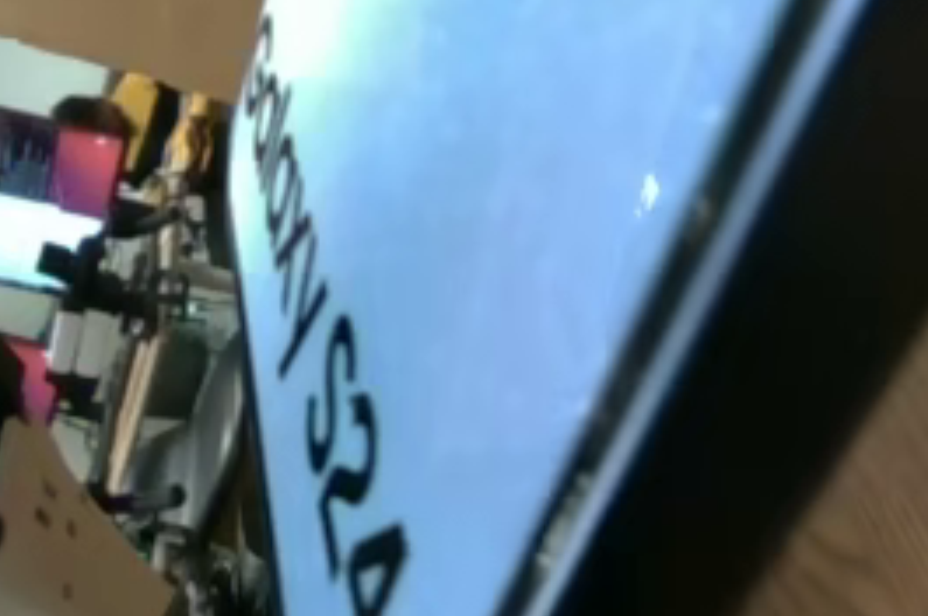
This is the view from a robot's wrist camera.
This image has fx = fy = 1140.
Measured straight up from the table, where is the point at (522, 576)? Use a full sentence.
Measured up from the table, the point at (522, 576) is at 24.7 cm.
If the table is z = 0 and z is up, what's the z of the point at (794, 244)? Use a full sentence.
Measured up from the table, the point at (794, 244) is at 24.5 cm.
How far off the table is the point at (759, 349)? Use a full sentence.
Measured up from the table, the point at (759, 349) is at 24.4 cm.
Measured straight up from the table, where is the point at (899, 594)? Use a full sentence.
The point at (899, 594) is 0.0 cm above the table.
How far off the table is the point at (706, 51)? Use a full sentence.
Relative to the table, the height of the point at (706, 51) is 24.8 cm.
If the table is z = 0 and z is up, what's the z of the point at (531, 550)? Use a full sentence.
The point at (531, 550) is 24.7 cm above the table.
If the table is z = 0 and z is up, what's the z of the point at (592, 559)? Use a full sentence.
Measured up from the table, the point at (592, 559) is at 24.5 cm.
